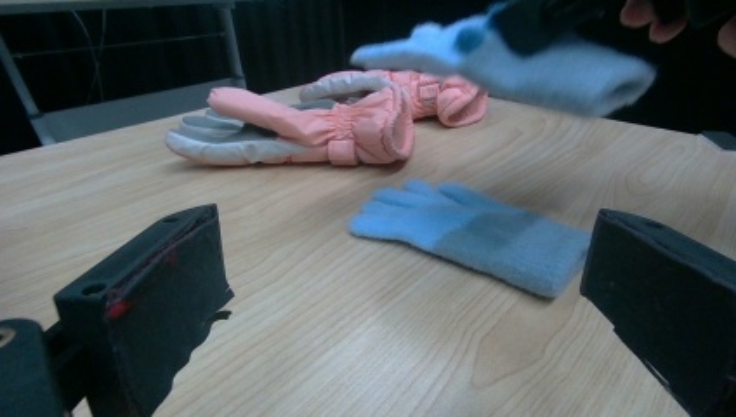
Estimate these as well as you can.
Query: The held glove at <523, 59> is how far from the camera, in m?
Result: 0.164 m
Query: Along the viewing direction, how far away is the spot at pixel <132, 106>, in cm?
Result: 130.7 cm
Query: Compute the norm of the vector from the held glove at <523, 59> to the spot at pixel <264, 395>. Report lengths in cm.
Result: 17.5 cm
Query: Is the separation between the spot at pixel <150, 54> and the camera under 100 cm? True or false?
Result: False
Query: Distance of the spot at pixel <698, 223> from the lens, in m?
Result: 0.231 m
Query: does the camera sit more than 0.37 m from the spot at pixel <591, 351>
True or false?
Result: False
